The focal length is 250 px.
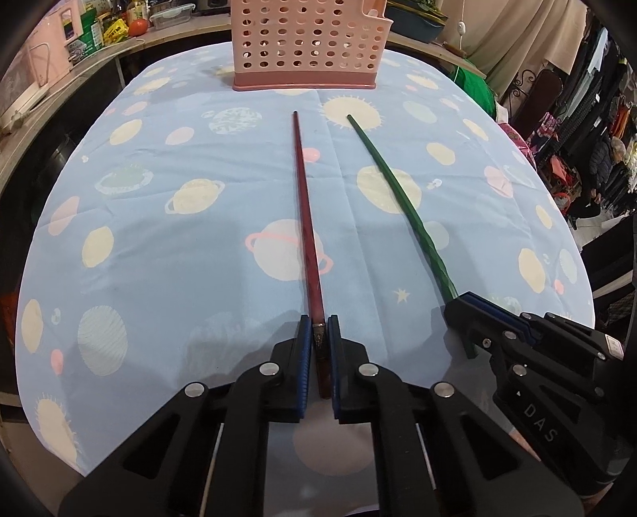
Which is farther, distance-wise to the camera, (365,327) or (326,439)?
(365,327)

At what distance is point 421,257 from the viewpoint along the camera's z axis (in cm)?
15.5

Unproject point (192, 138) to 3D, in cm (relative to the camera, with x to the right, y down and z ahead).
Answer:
(-11.6, -10.9, 18.3)

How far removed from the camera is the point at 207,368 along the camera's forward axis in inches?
4.30

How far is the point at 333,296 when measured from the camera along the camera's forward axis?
0.136m

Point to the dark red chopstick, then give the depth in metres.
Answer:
[304, 207], 0.159 metres

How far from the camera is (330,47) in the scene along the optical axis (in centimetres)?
20.0

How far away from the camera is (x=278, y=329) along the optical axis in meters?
0.124

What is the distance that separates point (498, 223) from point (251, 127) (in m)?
0.246

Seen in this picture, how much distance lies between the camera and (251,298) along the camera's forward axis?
13.0 centimetres

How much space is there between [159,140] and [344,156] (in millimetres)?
179

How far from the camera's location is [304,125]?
20.3 centimetres

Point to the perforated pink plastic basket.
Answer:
(306, 43)

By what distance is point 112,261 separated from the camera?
0.408ft

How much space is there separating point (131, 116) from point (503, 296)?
434mm

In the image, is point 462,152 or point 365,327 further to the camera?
point 462,152

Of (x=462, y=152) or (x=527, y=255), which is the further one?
(x=462, y=152)

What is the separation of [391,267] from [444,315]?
4.7cm

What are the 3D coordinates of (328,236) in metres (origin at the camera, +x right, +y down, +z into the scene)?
(0.006, -0.013, 0.153)
